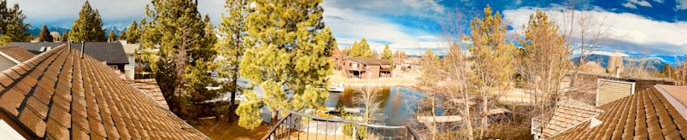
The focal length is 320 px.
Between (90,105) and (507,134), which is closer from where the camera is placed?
(90,105)

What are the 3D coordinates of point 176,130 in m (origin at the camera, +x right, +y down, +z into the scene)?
(-2.41, 0.87, 4.74)

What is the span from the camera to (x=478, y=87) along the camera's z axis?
47.8 ft

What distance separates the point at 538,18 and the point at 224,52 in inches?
871

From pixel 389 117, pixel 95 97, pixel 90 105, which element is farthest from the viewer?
pixel 389 117

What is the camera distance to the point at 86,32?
1524 inches

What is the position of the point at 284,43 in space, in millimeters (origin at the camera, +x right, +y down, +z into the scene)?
(-2548, -1143, 14177)

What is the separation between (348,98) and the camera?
33.5m

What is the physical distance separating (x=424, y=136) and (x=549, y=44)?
6.57 m

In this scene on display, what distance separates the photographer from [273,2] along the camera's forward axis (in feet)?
46.8

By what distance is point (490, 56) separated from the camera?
51.2ft

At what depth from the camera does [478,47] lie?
1535 cm

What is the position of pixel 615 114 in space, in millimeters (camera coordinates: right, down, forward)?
(5638, 927, 6638)

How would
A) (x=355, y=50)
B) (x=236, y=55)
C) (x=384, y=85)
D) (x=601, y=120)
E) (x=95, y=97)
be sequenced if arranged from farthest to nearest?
(x=355, y=50) → (x=384, y=85) → (x=236, y=55) → (x=601, y=120) → (x=95, y=97)

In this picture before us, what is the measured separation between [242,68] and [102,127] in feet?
37.7

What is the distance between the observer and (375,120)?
791 inches

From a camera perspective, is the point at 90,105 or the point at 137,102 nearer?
the point at 90,105

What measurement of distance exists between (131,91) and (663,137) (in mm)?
8566

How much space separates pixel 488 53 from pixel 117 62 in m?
26.9

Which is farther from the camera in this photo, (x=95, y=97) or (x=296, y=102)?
(x=296, y=102)

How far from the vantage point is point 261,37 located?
1377 centimetres

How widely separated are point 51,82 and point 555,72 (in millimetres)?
16609

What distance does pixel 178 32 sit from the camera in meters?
16.7
